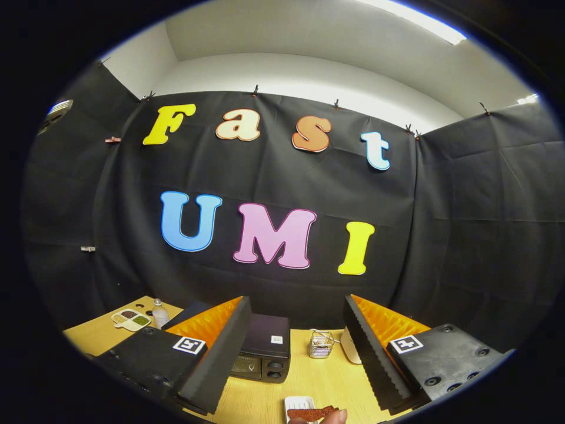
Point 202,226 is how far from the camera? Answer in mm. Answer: 846
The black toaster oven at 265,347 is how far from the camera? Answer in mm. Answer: 347
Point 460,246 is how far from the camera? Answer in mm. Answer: 532
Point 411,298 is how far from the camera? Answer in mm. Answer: 728
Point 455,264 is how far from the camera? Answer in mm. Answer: 538
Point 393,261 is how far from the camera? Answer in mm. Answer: 833
